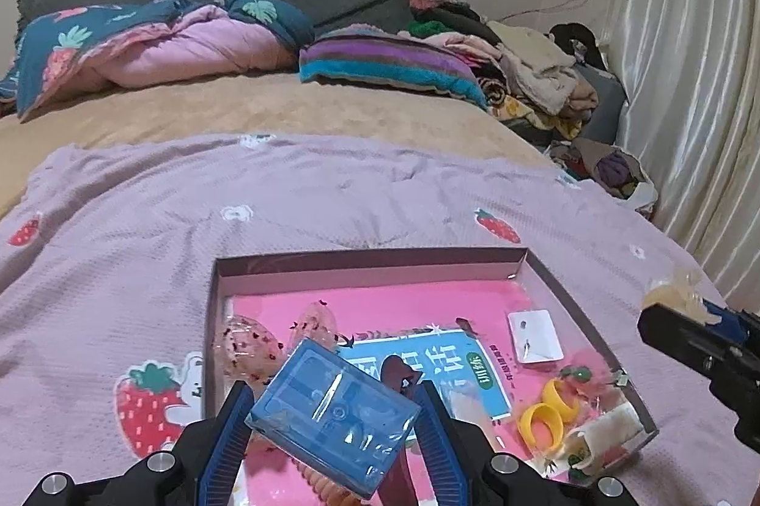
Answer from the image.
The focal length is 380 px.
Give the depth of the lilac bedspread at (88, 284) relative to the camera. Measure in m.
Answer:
0.274m.
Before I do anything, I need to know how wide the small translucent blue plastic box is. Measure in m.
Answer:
0.040m.
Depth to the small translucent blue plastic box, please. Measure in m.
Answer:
0.098m.
